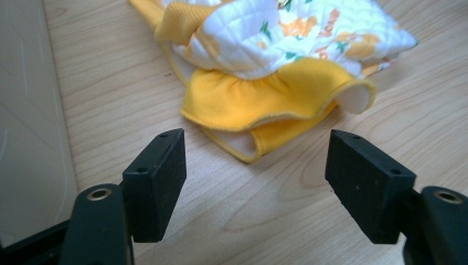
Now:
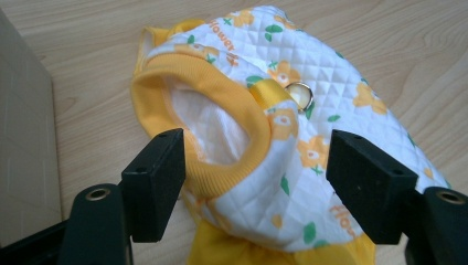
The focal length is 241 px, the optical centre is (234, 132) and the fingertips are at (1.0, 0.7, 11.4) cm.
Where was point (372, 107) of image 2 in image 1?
out of view
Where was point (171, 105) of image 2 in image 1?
[160, 1]
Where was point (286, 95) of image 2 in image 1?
out of view
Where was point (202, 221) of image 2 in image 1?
[194, 71]
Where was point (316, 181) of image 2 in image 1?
[296, 42]
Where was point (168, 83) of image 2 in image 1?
out of view
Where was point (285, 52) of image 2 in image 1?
out of view
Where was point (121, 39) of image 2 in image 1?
out of view
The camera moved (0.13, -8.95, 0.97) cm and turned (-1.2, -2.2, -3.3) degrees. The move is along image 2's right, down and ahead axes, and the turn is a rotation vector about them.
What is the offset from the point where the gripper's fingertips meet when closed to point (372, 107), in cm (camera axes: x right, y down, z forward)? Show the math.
Same point in image 1: out of view, so can't triangulate
Estimated depth ≈ 16.1 cm
Right of the camera = (x − centre x) × depth ÷ focal length = (372 − 234) × 16.1 ÷ 241 = 9.2 cm
Down from the camera = (y − centre y) × depth ÷ focal length = (107 − 132) × 16.1 ÷ 241 = -1.7 cm
From the fingertips = (right, down, depth) − fingertips = (9.2, -1.7, 16.1) − (1.0, 0.7, 11.4) = (8.2, -2.4, 4.7) cm
If I closed now, would that point be between the fingertips? no
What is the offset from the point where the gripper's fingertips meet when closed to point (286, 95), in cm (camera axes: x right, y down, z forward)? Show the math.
Same point in image 1: out of view, so can't triangulate
Estimated depth ≈ 15.6 cm
Right of the camera = (x − centre x) × depth ÷ focal length = (286 − 234) × 15.6 ÷ 241 = 3.4 cm
Down from the camera = (y − centre y) × depth ÷ focal length = (95 − 132) × 15.6 ÷ 241 = -2.4 cm
From the fingertips = (right, down, depth) − fingertips = (3.4, -2.4, 15.6) − (1.0, 0.7, 11.4) = (2.4, -3.1, 4.2) cm
If I closed now, would that point be between the fingertips? no
